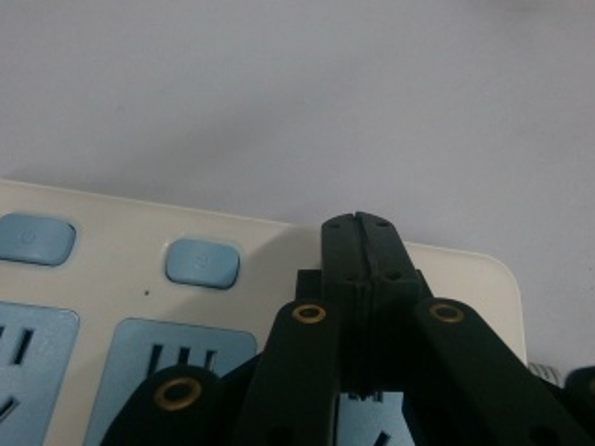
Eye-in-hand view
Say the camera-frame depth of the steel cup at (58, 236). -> no steel cup in view
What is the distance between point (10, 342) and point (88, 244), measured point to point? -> 2.8 cm
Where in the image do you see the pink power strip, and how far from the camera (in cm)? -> not visible
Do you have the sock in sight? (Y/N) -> N
